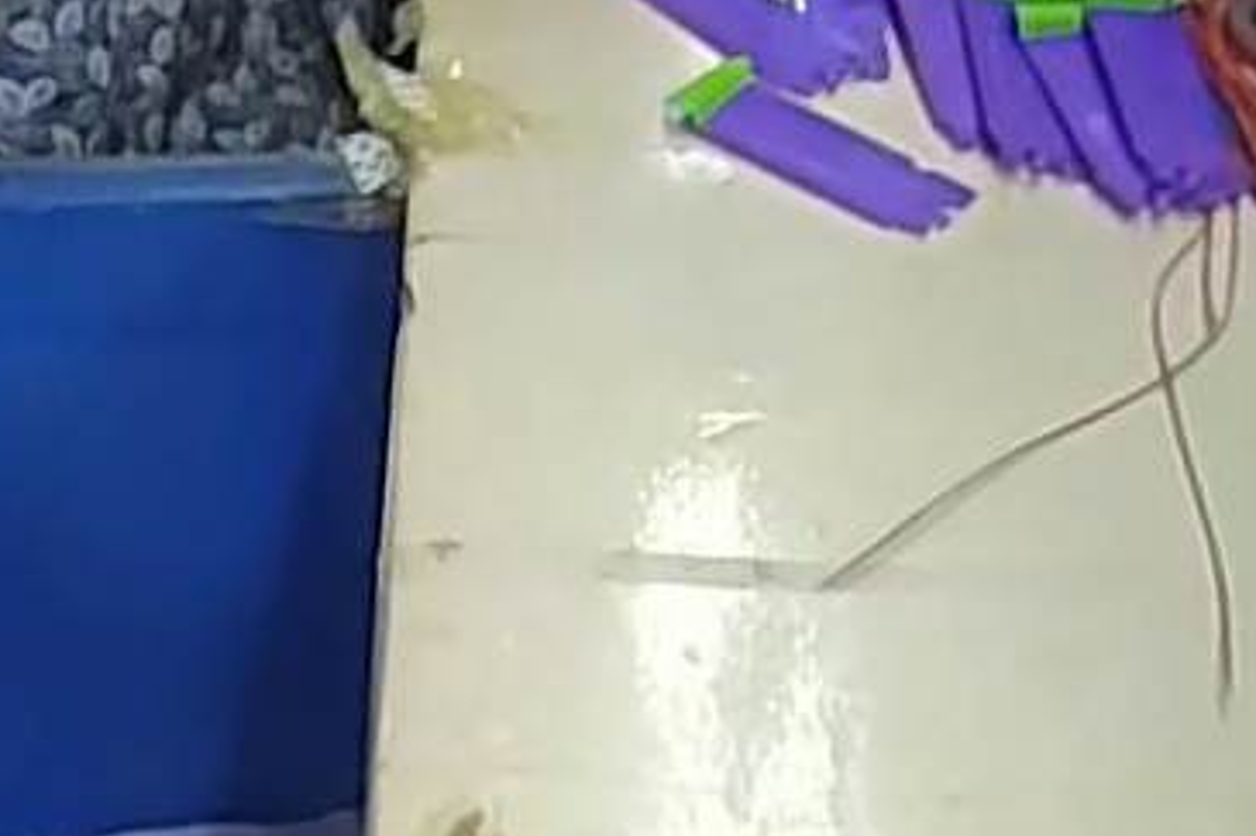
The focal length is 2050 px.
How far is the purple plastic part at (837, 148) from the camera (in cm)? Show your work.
Endpoints: (686, 82), (947, 224)
True size ≈ 7.8 cm
Size in pixels = √((947 - 686)² + (224 - 82)²) = 297 px
Distance = focal length · true size / size in pixels = 2050 · 7.8 / 297 = 53.8 cm
